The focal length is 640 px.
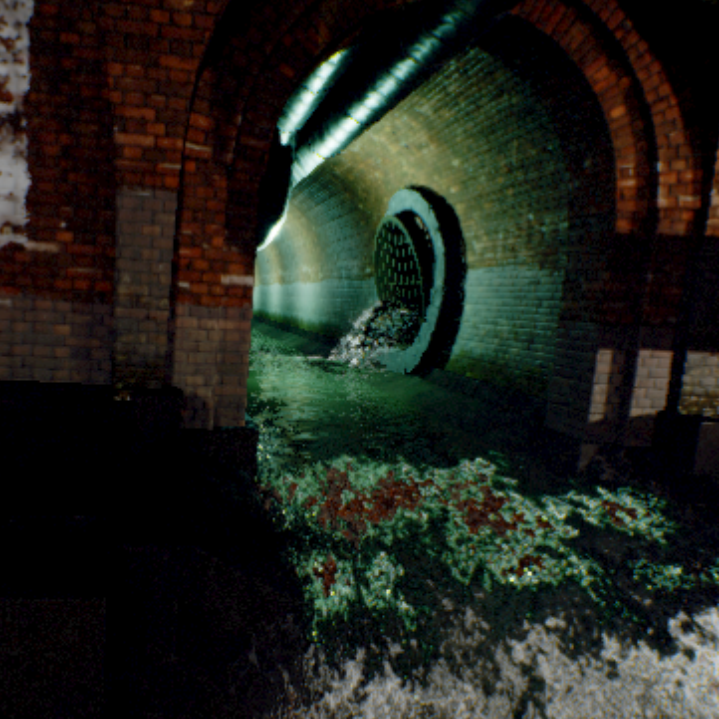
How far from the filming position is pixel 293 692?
3192mm

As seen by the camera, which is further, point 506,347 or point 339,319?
point 339,319

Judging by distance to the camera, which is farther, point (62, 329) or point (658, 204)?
point (658, 204)

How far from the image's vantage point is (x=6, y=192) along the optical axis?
460cm

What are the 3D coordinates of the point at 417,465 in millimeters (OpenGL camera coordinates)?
(586, -1168, -7141)

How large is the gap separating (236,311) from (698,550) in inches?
149

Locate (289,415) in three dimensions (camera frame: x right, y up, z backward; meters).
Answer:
(-1.08, -0.84, -9.40)

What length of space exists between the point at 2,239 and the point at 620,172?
17.3 ft

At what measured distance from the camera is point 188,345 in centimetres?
502

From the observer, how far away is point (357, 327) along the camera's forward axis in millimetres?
16056

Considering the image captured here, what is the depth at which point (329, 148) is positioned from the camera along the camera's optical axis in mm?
9350

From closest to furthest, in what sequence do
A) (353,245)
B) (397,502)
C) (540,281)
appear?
(397,502) → (540,281) → (353,245)

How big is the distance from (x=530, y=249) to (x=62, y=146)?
597cm

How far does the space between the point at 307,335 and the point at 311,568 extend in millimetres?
17686

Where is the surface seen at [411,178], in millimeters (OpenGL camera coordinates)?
(828, 3201, -11718)

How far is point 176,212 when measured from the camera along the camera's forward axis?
16.4 ft

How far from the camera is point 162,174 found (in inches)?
186

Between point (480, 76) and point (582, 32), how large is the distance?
2.40 meters

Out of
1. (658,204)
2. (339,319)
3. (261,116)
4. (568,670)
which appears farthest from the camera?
(339,319)

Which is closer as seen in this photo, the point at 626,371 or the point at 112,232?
the point at 112,232

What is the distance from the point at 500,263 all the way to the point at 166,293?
578 centimetres

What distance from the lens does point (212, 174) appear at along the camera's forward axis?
494cm

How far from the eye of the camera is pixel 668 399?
20.9 feet
